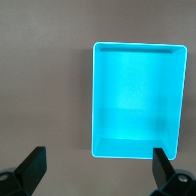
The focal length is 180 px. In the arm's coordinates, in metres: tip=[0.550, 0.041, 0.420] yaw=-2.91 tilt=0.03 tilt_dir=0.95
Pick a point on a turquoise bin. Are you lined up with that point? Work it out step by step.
Turquoise bin: at (137, 89)
Where the gripper would land: (111, 86)
Offset right in the picture ~ 0.082 m
Offset up in the picture ~ -0.012 m
Picture right, in the arm's axes = (cos(yaw), sin(yaw)) = (cos(-2.91), sin(-2.91)) = (-0.973, -0.230)
Picture up, in the arm's axes = (-sin(yaw), cos(yaw)) = (0.230, -0.973)
Move = offset right * picture right + offset up * picture up = 0.082 * (-0.973, -0.230) + (-0.012) * (0.230, -0.973) = (-0.083, -0.007) m
New position = tip + move = (0.550, 0.041) + (-0.083, -0.007) = (0.467, 0.034) m
Length of the move = sqrt((-0.083)**2 + (-0.007)**2) = 0.083 m
Lined up (within 0.02 m)? 0.083 >= 0.02, so no
